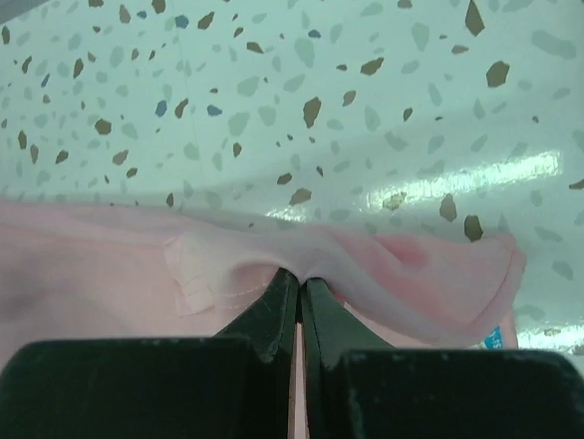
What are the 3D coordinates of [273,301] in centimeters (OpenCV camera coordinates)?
(-0.5, 2.2, 10.4)

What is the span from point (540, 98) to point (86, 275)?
0.44 m

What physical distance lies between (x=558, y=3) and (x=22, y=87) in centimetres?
50.8

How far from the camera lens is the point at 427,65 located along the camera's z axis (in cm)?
29.5

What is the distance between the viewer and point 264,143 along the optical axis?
0.34 m

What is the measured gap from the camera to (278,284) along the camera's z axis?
119mm

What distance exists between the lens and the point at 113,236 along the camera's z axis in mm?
393

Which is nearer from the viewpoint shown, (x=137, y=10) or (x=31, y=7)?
(x=137, y=10)

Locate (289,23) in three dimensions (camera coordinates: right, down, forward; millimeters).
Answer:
(-2, -165, 331)

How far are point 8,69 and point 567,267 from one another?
1.878 ft

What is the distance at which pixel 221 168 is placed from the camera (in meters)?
0.35

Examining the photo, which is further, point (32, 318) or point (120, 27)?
point (32, 318)

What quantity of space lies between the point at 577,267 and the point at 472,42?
0.580ft

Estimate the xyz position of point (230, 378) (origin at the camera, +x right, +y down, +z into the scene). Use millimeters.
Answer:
(-5, 14, 34)

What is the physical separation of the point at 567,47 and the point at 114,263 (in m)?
0.42

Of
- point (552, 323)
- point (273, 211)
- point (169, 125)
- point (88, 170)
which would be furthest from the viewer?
point (88, 170)

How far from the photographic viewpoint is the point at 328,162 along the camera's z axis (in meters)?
0.32

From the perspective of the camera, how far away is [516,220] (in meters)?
0.27

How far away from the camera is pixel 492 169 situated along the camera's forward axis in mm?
280

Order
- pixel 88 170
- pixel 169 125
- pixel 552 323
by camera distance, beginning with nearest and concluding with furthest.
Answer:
pixel 552 323
pixel 169 125
pixel 88 170

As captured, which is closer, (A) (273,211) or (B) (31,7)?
(A) (273,211)

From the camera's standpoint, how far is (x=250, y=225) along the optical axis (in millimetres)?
344

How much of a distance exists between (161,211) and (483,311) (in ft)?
0.94
